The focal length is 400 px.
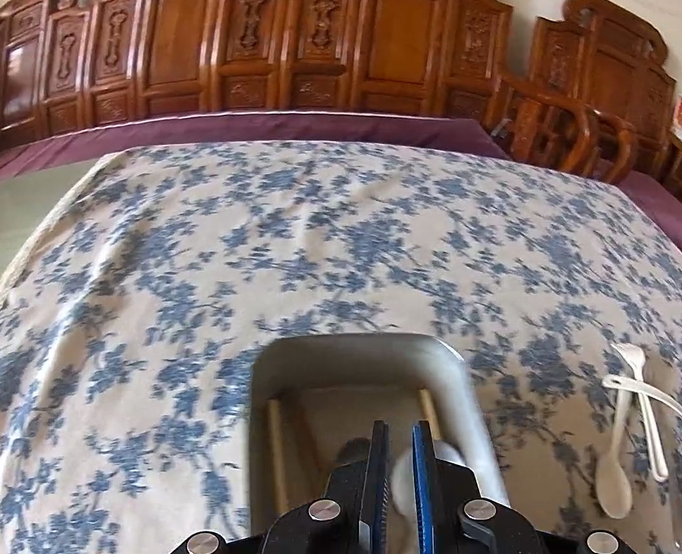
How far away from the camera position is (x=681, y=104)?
3.562ft

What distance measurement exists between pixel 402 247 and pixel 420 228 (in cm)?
4.5

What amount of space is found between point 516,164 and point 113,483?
72.1cm

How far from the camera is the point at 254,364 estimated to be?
0.206 meters

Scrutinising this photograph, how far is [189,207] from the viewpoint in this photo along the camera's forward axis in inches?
17.20

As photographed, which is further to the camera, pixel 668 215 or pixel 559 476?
pixel 668 215

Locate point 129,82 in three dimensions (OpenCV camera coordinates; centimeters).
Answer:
(-72.7, -67.1, 107.1)

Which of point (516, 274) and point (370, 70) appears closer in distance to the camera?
point (516, 274)

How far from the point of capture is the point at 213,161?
54.2cm

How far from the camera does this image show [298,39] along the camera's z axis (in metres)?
1.065

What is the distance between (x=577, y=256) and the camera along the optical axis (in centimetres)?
42.5

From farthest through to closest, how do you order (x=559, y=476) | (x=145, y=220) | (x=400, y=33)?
(x=400, y=33) > (x=145, y=220) > (x=559, y=476)

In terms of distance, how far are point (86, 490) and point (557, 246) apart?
0.529m

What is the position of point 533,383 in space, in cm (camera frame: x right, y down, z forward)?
(14.9, 8.0, 27.1)

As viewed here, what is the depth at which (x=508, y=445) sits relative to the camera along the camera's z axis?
229 mm

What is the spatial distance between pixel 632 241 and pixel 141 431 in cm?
65.8

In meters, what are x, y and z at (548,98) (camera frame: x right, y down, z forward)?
(0.487, -0.464, 0.810)

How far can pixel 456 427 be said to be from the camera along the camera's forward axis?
216 mm

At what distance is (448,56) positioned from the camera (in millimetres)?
1093

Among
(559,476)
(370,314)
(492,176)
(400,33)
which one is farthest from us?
(400,33)

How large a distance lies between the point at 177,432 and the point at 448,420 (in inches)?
6.91

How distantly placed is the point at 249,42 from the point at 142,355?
3.700 feet

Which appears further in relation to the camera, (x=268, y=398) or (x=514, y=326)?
(x=514, y=326)
